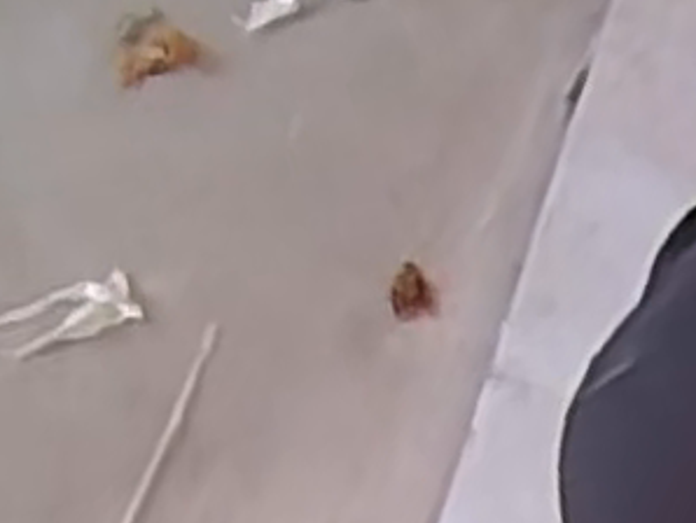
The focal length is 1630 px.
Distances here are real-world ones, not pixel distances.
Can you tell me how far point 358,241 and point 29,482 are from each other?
206 millimetres

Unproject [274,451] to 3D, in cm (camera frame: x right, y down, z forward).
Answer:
(-3.5, 9.1, 79.1)

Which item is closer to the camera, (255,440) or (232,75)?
(255,440)

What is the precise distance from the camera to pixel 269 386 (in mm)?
810

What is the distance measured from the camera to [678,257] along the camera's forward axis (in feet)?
1.27

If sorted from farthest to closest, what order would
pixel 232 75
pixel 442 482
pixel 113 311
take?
pixel 232 75 > pixel 113 311 > pixel 442 482

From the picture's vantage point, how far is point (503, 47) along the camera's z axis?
974 millimetres

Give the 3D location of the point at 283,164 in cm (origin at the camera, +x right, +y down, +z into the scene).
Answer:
(-3.4, -5.2, 87.0)

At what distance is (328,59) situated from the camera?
0.96m

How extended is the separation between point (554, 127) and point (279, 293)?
7.61 inches

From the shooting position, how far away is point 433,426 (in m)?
0.79

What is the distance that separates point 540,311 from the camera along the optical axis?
2.624 ft

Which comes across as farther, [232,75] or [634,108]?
[232,75]

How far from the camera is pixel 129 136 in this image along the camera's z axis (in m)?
0.90

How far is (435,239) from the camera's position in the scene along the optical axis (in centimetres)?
86.4

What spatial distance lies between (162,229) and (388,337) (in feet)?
0.46

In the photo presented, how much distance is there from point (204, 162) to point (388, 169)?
0.10 metres

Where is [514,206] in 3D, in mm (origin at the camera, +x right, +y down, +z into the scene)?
(91, -30, 885)

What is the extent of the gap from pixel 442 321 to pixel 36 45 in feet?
0.97

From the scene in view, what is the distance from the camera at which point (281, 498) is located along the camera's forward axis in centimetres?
77.6

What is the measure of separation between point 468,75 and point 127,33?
8.09 inches

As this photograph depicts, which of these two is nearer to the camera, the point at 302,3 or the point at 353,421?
the point at 353,421

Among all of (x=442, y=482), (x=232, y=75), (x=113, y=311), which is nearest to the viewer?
(x=442, y=482)
